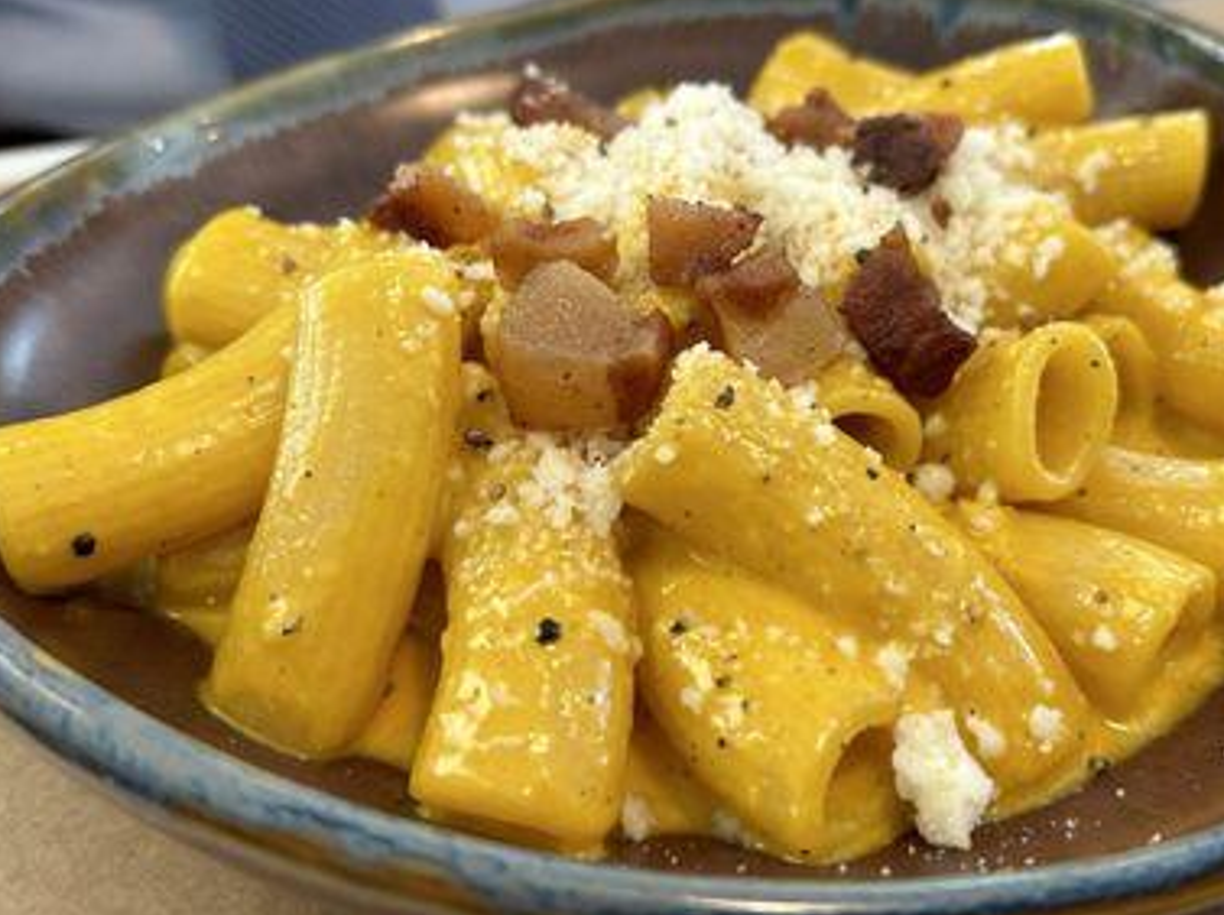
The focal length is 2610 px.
Lengthwise, the rigatoni tube seen at (x=342, y=507) comes in at around 4.8 centimeters.
To grasp the rigatoni tube seen at (x=342, y=507), the gripper must open about 1.5 centimeters.
The breadth of the shredded parmesan seen at (x=939, y=777) is about 0.8 centimeters.
The grated cheese seen at (x=787, y=189) is at a depth of 27.2 centimeters.
